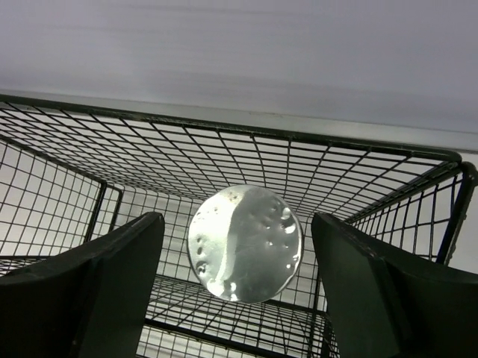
Input: What width must the gripper clear to close on the silver-capped bottle?
A) 3cm
B) 5cm
C) 2cm
Output: B)
Input: camera to the silver-capped bottle distance pls
A) 81cm
B) 25cm
C) 14cm
D) 45cm
Output: C)
